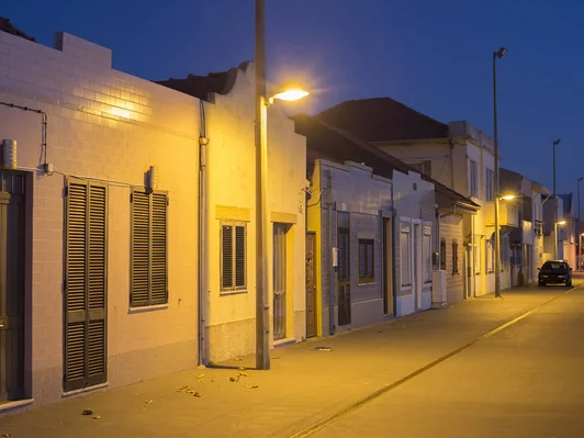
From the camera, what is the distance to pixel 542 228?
75225 millimetres

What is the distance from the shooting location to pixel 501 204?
1867 inches

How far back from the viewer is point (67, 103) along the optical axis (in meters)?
11.8

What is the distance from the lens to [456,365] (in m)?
16.0

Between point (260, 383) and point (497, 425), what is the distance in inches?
167

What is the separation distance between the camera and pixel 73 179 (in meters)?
11.9

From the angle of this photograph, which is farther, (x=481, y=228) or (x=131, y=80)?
(x=481, y=228)

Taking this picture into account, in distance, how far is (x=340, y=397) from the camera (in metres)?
12.3

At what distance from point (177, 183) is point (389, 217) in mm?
13519

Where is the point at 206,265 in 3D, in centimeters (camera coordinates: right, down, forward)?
(-143, 78, 1539)

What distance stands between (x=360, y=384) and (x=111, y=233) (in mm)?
4283

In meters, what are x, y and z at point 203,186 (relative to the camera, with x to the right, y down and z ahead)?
(-1.48, -0.55, 15.32)

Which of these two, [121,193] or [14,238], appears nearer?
[14,238]

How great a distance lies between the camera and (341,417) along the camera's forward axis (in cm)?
1096

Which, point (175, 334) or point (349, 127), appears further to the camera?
point (349, 127)

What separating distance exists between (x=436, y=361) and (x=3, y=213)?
866 centimetres

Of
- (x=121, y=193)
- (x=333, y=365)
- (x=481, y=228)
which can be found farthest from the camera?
(x=481, y=228)

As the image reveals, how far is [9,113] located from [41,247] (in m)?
1.69

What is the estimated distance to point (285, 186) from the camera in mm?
19046

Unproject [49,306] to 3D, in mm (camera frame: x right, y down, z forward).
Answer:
(-3021, 1096, 11384)

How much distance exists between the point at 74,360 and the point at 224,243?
192 inches

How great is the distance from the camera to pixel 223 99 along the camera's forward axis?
16.2 meters

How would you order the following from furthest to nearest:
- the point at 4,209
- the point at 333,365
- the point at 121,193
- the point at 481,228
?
the point at 481,228
the point at 333,365
the point at 121,193
the point at 4,209
